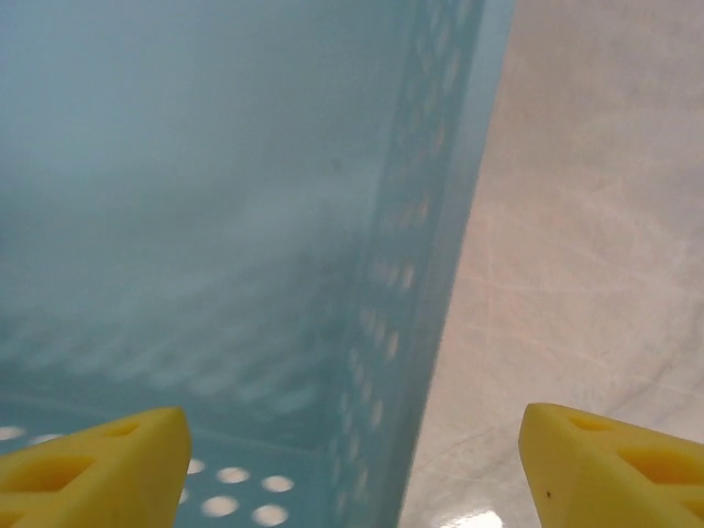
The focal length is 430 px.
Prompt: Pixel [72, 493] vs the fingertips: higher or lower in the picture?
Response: lower

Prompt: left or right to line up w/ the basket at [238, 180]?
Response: left

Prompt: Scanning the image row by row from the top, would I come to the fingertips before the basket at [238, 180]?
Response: no

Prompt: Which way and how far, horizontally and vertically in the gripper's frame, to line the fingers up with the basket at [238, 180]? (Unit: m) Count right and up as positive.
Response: -0.042, 0.030

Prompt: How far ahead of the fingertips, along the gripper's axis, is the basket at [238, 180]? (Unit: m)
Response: 0.090

